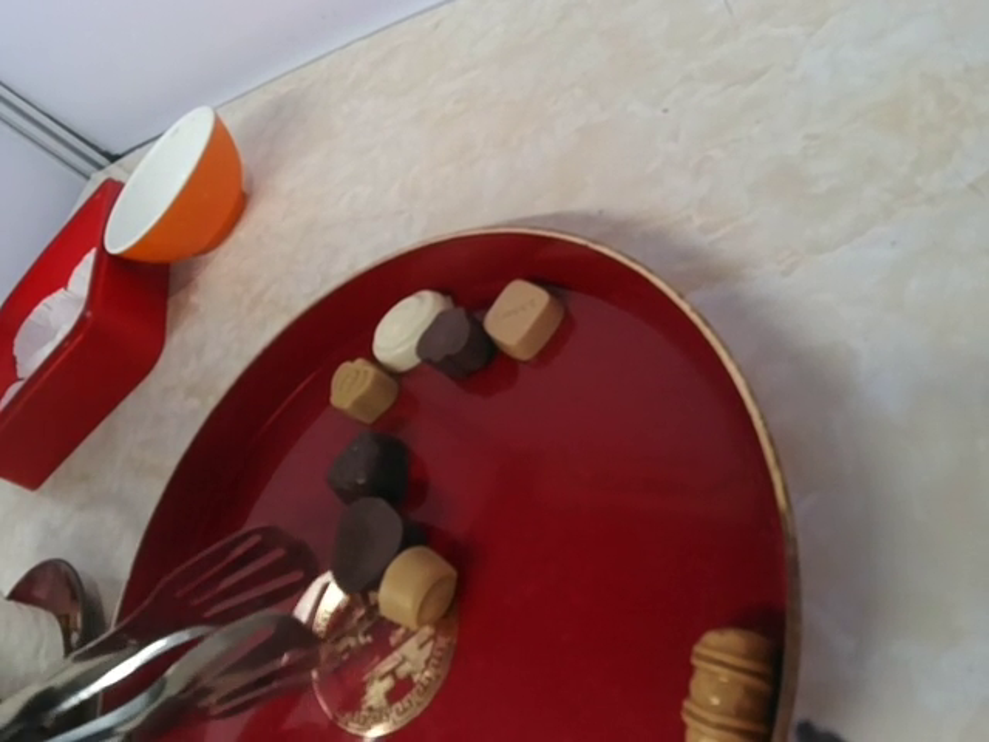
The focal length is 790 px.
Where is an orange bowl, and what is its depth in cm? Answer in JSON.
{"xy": [180, 201], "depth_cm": 45.4}
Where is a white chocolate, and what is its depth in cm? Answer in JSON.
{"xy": [399, 331], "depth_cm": 31.5}
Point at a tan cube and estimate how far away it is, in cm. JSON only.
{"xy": [523, 317], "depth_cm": 27.9}
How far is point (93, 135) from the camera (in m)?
0.866
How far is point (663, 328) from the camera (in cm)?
24.6
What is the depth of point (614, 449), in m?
0.242
